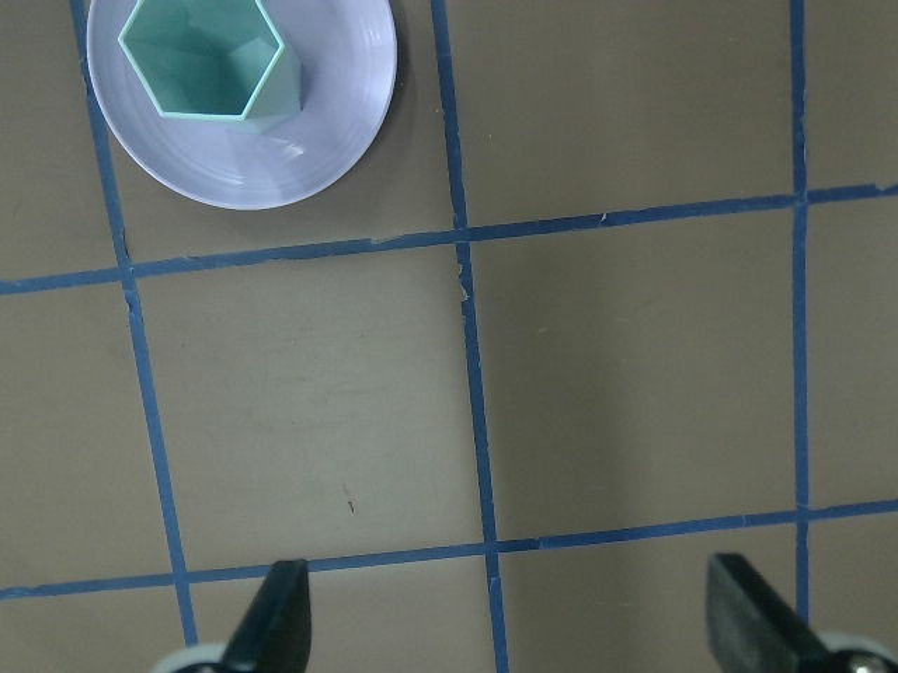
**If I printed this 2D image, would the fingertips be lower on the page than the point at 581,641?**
No.

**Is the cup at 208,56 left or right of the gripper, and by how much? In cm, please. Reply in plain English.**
The left/right displacement of the cup at 208,56 relative to the tool tip is 17.5 centimeters left.

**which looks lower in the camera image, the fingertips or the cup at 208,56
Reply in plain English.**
The fingertips are lower in the camera image.

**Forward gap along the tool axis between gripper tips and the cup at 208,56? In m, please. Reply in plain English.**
Measured along the approach axis, the fingertips are short of the cup at 208,56 by 0.291 meters.

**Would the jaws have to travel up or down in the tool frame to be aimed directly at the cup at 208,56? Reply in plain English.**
In the gripper's own frame, the vertical direction toward the cup at 208,56 is up.

